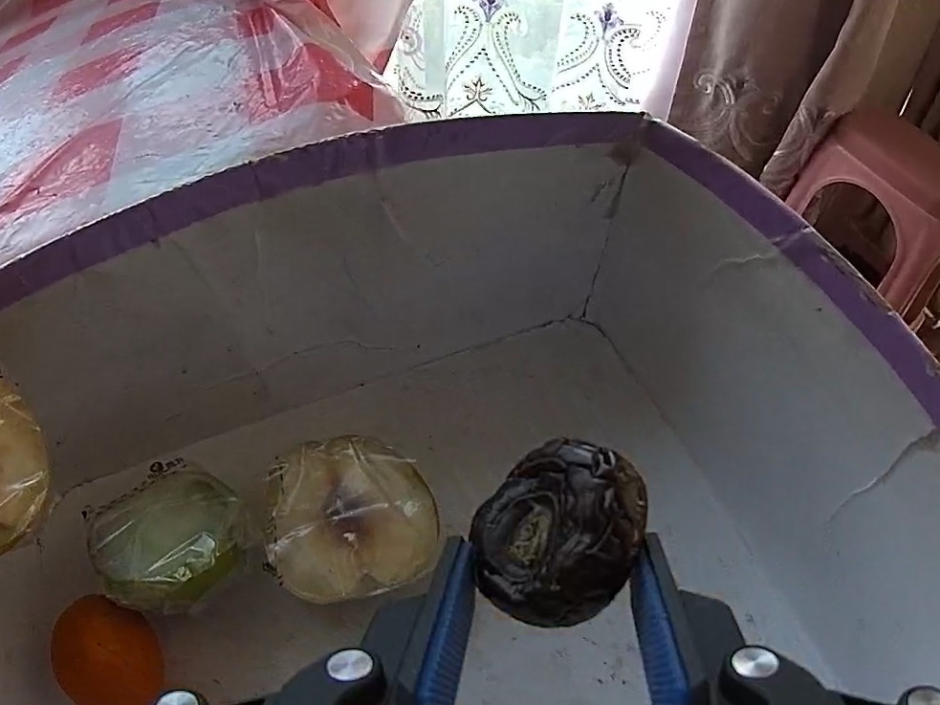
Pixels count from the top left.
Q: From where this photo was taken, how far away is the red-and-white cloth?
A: 26.4 cm
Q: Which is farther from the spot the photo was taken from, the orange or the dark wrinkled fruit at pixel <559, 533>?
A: The orange
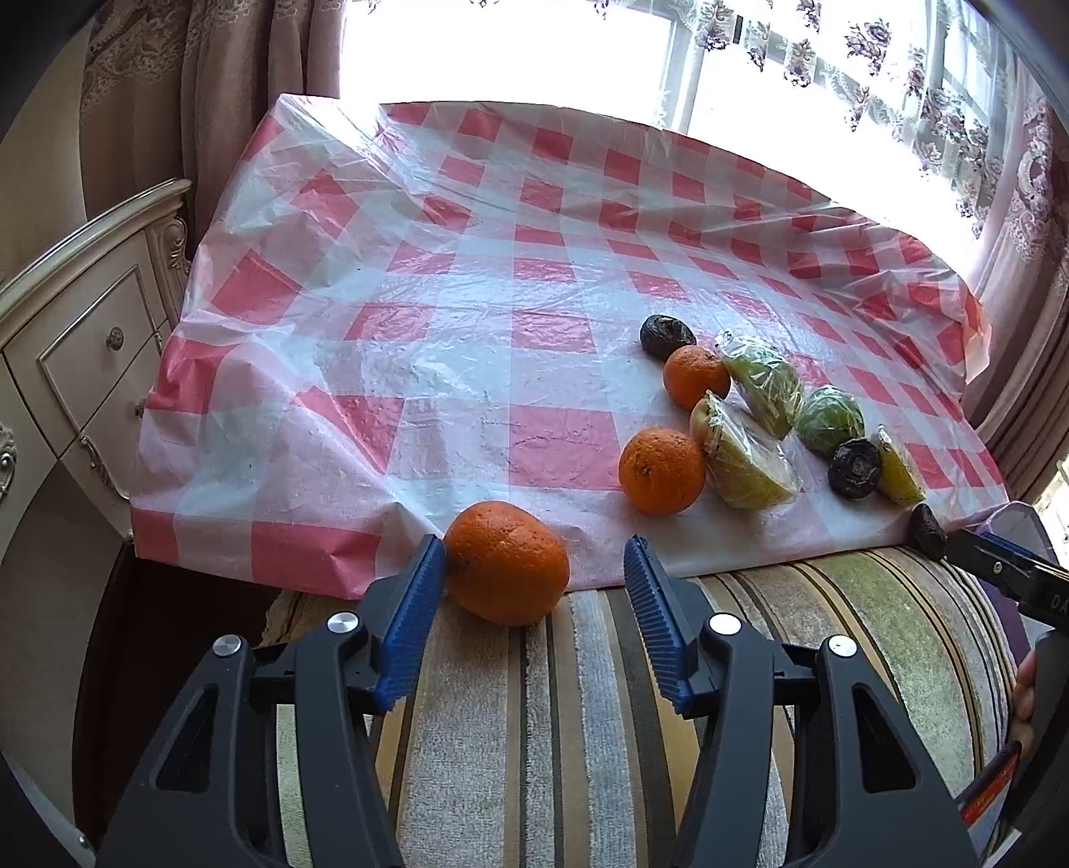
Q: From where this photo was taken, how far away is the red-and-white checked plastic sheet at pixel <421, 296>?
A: 29.8 cm
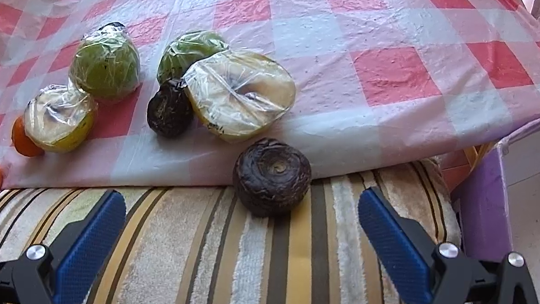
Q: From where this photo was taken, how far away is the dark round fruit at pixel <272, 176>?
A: 13.9 cm
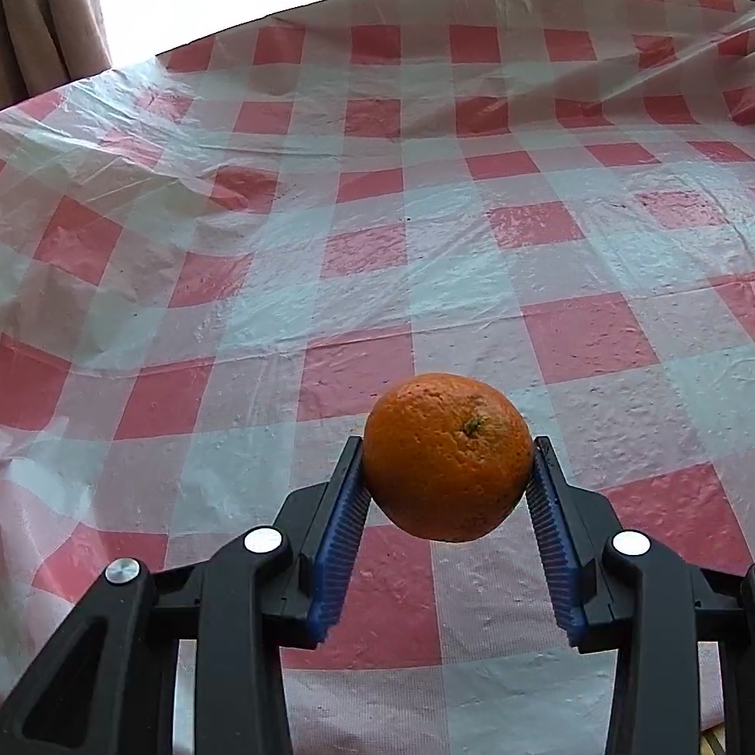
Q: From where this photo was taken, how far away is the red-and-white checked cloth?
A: 29.6 cm
